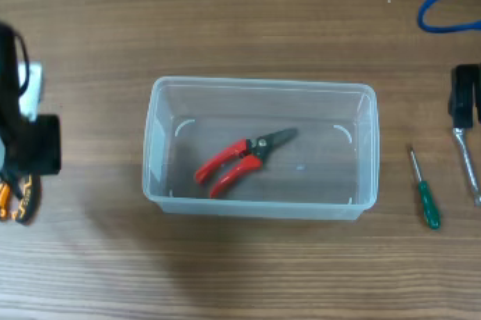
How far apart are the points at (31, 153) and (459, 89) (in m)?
0.48
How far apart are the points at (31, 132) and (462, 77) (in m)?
0.47
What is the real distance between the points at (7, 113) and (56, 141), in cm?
16.2
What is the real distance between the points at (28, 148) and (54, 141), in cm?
4.8
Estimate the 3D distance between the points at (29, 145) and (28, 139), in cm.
1.4
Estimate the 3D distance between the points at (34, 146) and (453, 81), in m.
0.47
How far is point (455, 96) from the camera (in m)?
0.69
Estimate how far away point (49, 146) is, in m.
0.72
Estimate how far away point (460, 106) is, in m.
0.69
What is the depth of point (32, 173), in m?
0.72
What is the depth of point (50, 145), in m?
0.73
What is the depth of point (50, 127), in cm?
72.8
